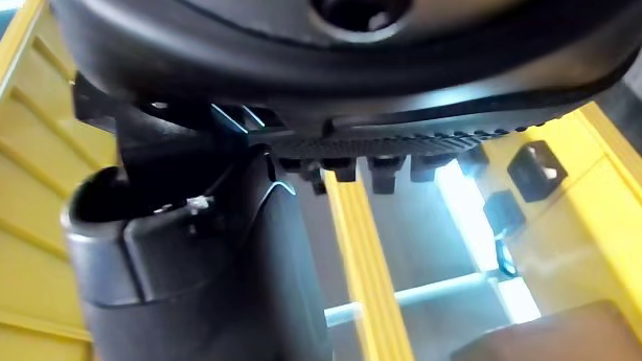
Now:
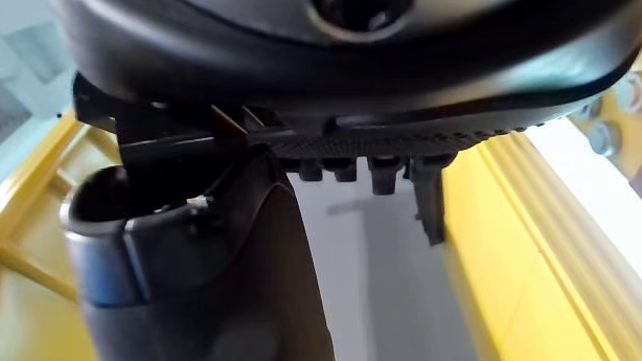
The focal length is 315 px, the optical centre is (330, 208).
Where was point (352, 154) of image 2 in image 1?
on the gripper
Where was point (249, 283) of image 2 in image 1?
on the gripper
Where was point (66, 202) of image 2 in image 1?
on the gripper
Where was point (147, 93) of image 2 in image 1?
on the gripper
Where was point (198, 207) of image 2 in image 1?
on the gripper
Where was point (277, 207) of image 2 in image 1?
on the gripper
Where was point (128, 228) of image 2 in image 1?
on the gripper
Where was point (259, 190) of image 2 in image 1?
on the gripper
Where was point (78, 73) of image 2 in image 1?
on the gripper
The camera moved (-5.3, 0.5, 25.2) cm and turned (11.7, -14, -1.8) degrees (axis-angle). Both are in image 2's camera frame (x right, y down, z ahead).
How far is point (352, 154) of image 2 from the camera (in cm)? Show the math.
In image 1: it moves with the camera, so can't triangulate
Depth: about 8.5 cm
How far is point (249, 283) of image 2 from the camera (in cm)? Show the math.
In image 1: it moves with the camera, so can't triangulate
Depth: about 5.9 cm
